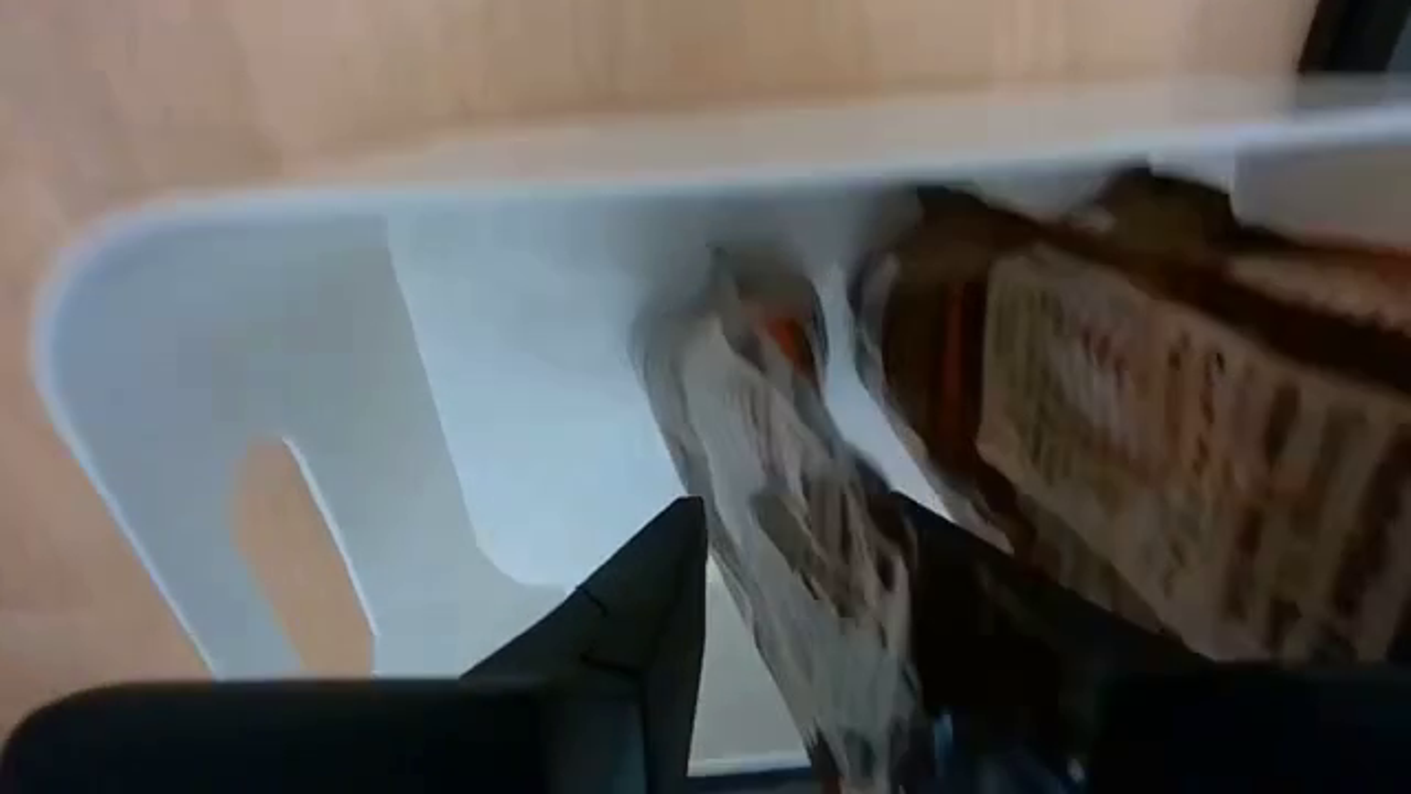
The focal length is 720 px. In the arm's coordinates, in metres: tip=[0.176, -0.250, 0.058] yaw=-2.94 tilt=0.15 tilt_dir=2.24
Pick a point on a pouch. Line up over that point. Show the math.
Pouch: at (770, 486)
Going straight down, the gripper lands at: (778, 522)
Offset right in the picture ≈ -0.002 m
Offset up in the picture ≈ 0.010 m
Picture right, in the arm's axes = (cos(yaw), sin(yaw)) = (cos(-2.94), sin(-2.94)) = (-0.980, -0.200)
Picture up, in the arm's axes = (-sin(yaw), cos(yaw)) = (0.200, -0.980)
Move = offset right * picture right + offset up * picture up = -0.002 * (-0.980, -0.200) + 0.010 * (0.200, -0.980) = (0.004, -0.009) m
Goal = tip + move = (0.176, -0.250) + (0.004, -0.009) = (0.180, -0.259) m
Distance to move = sqrt(0.004^2 + (-0.009)^2) = 0.010 m
Lined up before moving (within 0.02 m)? 0.010 < 0.02, so yes
